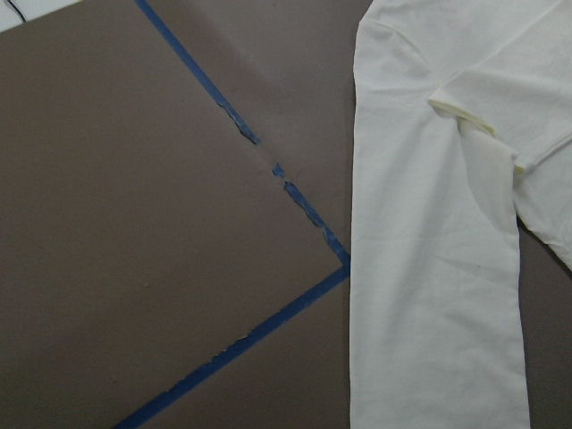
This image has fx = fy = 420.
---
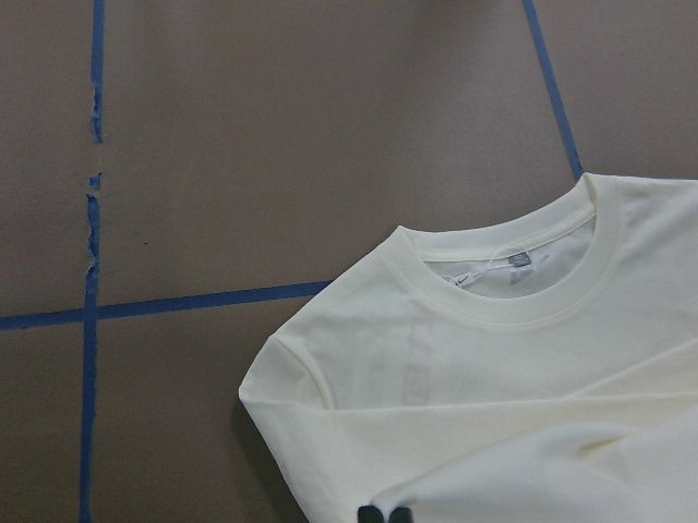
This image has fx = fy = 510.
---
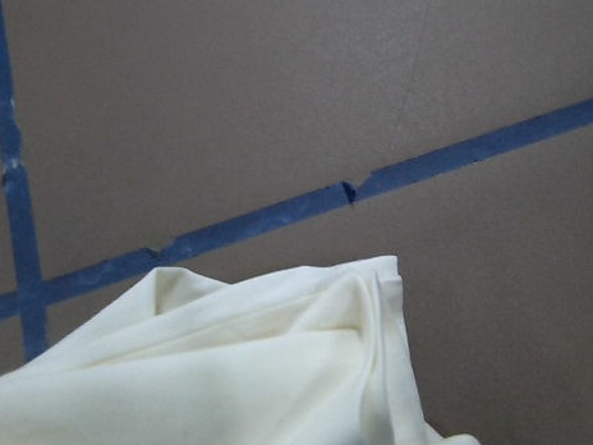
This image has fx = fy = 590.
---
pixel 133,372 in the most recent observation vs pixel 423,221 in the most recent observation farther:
pixel 423,221 in the most recent observation
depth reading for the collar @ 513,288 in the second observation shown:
39.4 cm
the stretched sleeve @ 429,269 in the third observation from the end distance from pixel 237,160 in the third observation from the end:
19.1 cm
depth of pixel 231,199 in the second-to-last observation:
41.2 cm
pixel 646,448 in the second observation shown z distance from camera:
31.1 cm
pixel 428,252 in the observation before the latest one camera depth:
40.1 cm
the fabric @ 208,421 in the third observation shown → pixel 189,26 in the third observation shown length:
17.2 cm
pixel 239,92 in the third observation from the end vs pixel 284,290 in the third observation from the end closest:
pixel 284,290 in the third observation from the end
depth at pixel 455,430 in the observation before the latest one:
36.1 cm
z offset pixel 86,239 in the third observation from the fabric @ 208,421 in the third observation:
5.2 cm
